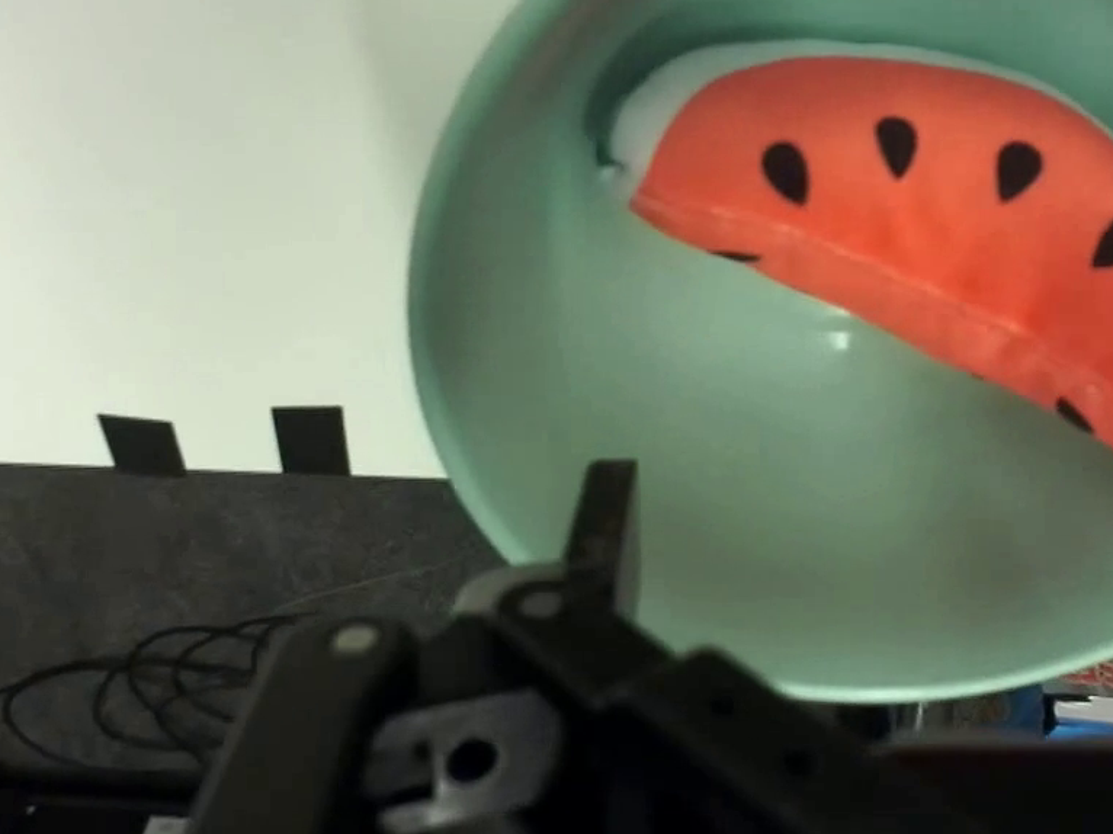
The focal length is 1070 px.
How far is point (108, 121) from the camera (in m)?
0.224
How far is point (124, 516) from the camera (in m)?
1.229
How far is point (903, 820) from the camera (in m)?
0.076
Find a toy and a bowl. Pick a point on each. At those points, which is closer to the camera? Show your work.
Toy: at (972, 260), depth: about 18.9 cm
Bowl: at (727, 464), depth: about 22.6 cm
Comparison: 18.9 < 22.6
Closer to the camera: toy
